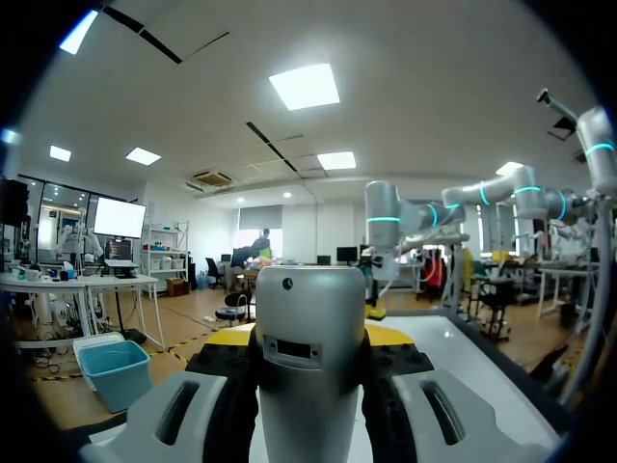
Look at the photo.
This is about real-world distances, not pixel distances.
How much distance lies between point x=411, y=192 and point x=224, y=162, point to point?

roughly 4.22 metres

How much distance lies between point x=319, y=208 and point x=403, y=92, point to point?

roughly 3.88 metres

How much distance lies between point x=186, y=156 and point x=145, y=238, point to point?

roughly 2.13 metres

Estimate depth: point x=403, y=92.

Point x=403, y=92 sits about 1.60 metres away.

